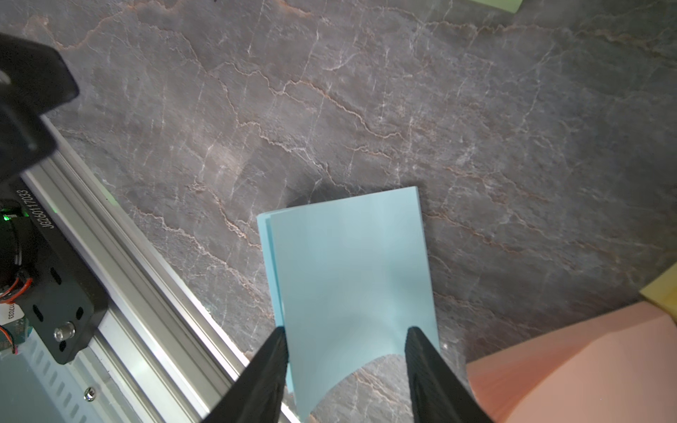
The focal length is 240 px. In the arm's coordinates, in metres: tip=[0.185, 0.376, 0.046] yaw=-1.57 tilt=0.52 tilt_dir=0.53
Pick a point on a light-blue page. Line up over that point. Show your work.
Light-blue page: at (355, 228)
Spot straight below the gripper: (359, 313)
Gap right in the picture ≈ -0.002 m
Gap up in the picture ≈ 0.040 m
Picture right, in the arm's axes = (cos(yaw), sin(yaw)) = (cos(-1.57), sin(-1.57)) = (0.001, -1.000)
Picture up, in the arm's axes = (-sin(yaw), cos(yaw)) = (1.000, 0.001)
Move = gap right × picture right + gap up × picture up = -0.002 × (0.001, -1.000) + 0.040 × (1.000, 0.001) = (0.040, 0.002) m
New position = tip + move = (0.185, 0.376) + (0.040, 0.002) = (0.225, 0.378) m
Distance to move = √(0.040² + 0.002²) = 0.040 m
Lined up to begin with (within 0.02 m)? 0.040 ≥ 0.02, so no
